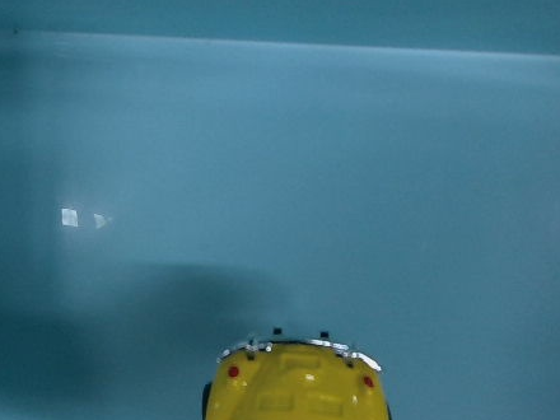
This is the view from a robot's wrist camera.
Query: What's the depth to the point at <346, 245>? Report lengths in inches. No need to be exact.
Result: Roughly 8 in
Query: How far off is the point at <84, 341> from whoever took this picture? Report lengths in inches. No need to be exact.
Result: Roughly 8 in
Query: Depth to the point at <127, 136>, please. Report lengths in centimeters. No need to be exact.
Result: Roughly 21 cm
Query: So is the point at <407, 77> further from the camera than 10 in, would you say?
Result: No
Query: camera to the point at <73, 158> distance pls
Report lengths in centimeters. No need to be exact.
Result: Roughly 21 cm
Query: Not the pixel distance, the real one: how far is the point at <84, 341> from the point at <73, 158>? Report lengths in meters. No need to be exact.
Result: Roughly 0.07 m
